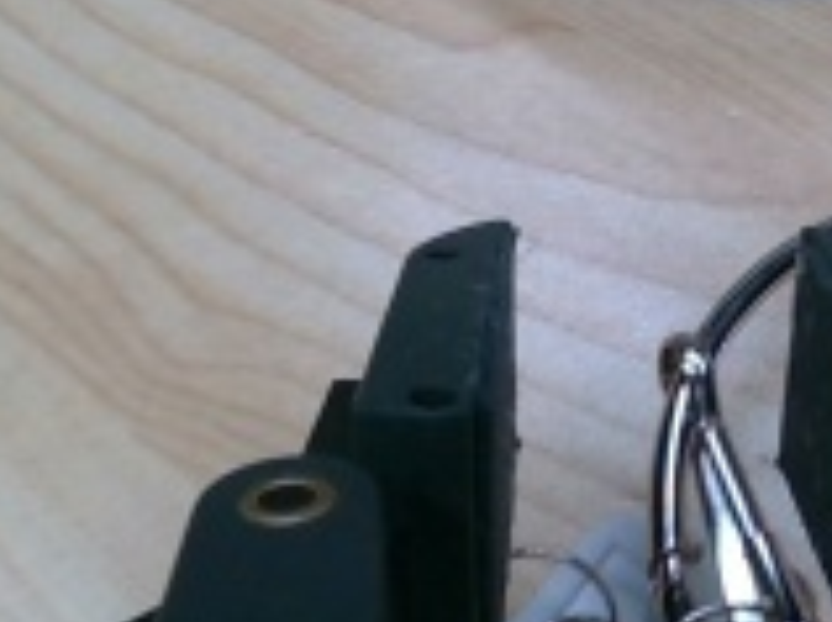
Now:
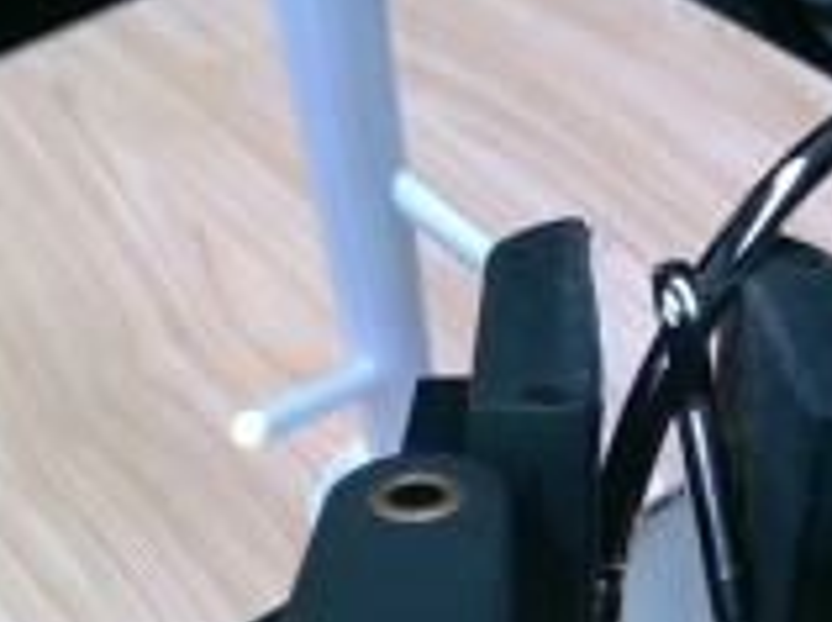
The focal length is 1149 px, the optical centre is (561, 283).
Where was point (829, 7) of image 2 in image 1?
out of view
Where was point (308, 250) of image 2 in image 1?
out of view
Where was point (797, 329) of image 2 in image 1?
on the gripper
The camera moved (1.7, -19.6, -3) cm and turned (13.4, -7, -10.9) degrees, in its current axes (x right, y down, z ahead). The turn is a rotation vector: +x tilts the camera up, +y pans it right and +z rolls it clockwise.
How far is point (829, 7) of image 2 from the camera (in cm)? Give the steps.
In image 1: out of view, so can't triangulate
Depth: about 152.6 cm
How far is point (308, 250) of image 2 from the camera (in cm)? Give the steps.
In image 1: out of view, so can't triangulate
Depth: about 40.9 cm
